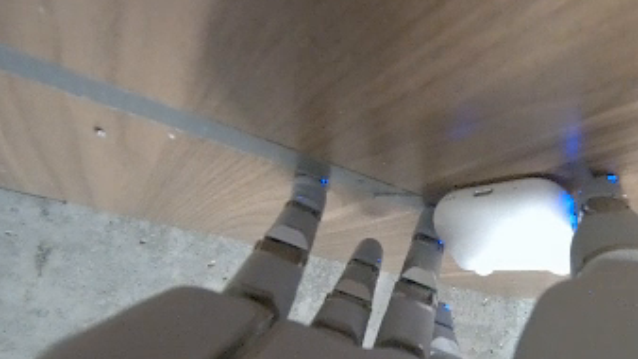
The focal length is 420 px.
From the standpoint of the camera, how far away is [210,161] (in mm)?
189

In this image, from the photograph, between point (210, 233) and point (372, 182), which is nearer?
point (372, 182)

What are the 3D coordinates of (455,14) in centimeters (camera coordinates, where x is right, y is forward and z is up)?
(2.6, 8.1, 2.9)

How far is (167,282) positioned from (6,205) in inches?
3.82

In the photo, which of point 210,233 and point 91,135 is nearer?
point 91,135

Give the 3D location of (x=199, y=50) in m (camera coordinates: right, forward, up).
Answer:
(-0.026, 0.118, 0.027)

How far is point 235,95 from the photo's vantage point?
13.4 cm

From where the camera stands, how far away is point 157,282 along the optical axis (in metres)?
0.347

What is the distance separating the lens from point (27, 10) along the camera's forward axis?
0.123 metres

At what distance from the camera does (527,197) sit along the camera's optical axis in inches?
4.84

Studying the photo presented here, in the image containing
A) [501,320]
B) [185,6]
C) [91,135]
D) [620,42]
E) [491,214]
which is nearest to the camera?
[620,42]

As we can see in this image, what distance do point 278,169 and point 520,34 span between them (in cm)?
11.5

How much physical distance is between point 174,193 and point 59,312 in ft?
0.456

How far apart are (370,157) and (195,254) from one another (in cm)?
24.6

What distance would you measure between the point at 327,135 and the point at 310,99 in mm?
20

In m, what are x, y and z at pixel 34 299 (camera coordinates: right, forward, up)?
(-0.173, 0.321, -0.074)

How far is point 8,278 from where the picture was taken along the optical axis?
0.319m

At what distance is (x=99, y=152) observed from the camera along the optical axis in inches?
8.36

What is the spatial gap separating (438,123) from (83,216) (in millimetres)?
293

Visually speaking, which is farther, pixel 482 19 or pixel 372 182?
pixel 372 182

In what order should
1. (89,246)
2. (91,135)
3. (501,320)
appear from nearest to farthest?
1. (91,135)
2. (89,246)
3. (501,320)

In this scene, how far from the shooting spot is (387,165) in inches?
5.98

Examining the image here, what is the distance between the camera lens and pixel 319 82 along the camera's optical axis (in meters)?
0.115
